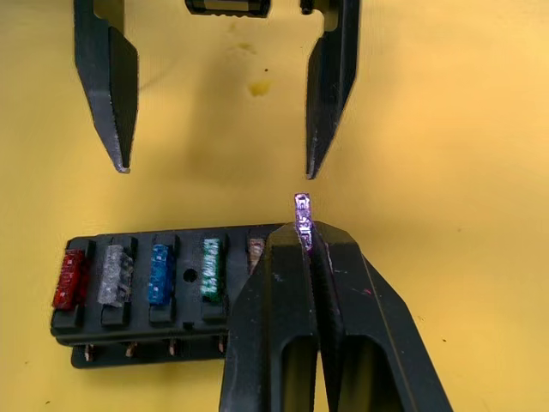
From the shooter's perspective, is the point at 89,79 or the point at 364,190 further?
the point at 364,190

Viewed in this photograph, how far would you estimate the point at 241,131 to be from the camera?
17.0 centimetres

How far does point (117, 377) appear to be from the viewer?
4.80 inches

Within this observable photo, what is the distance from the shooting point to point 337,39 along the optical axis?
0.12 m

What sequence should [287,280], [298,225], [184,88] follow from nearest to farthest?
[287,280] → [298,225] → [184,88]

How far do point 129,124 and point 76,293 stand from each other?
0.06 meters

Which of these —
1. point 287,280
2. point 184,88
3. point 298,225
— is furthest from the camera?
point 184,88

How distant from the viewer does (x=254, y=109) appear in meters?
0.18

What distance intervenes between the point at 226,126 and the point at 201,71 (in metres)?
0.04

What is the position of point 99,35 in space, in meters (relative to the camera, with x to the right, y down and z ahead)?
(-0.061, -0.058, 0.112)

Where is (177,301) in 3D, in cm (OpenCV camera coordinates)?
(-3.2, 3.1, 10.7)

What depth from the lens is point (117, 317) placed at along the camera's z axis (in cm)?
10.2

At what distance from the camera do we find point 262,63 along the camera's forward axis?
0.628 ft

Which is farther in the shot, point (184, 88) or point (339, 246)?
point (184, 88)

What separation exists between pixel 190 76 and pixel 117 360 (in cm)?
14.5

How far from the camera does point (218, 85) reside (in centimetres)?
18.4

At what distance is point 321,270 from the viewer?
0.07 metres

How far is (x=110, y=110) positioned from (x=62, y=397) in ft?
0.34

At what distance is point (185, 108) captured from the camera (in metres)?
0.18

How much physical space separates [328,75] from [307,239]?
6.3 cm

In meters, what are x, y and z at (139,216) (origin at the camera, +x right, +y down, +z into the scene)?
(-0.062, 0.005, 0.148)

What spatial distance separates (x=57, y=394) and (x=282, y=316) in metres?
0.11
